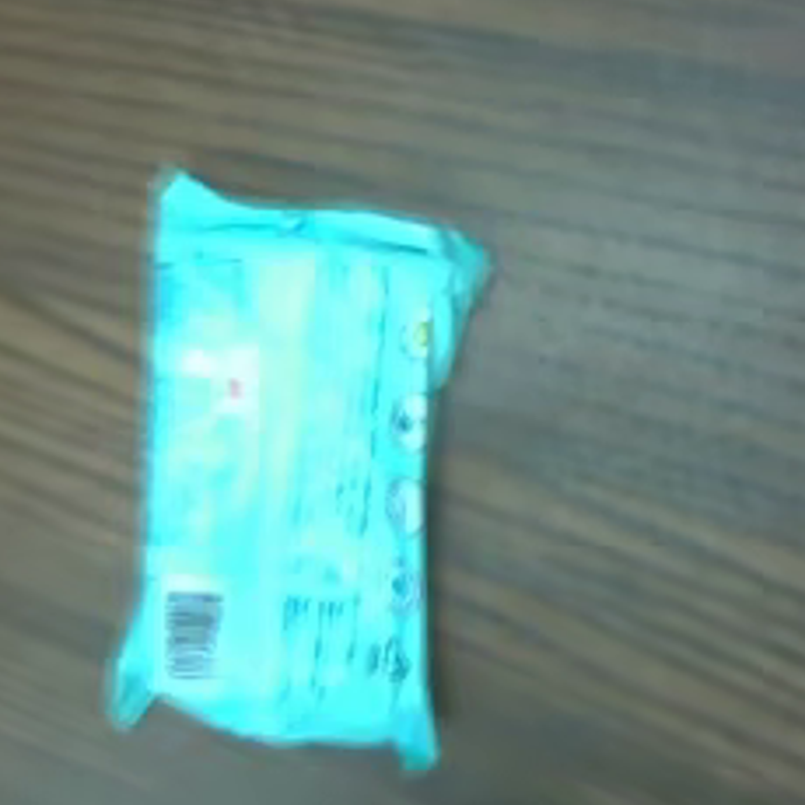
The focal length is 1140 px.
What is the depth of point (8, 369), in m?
0.288
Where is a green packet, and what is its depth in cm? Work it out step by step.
Position in the image: (309, 299)
Endpoints: (267, 741), (324, 212)
Size in the image = √((324 − 267)² + (741 − 212)²) = 532 px
Real size ≈ 12.2 cm
Distance = focal length × real size ÷ size in the image = 1140 × 12.2 ÷ 532 = 26.1 cm
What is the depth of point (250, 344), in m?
0.256
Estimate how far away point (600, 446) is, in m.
0.269
